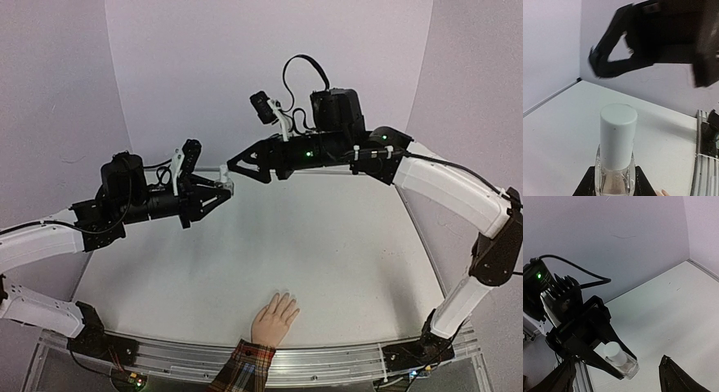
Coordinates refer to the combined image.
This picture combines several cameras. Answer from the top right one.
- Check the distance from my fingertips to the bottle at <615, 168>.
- ~0.028 m.
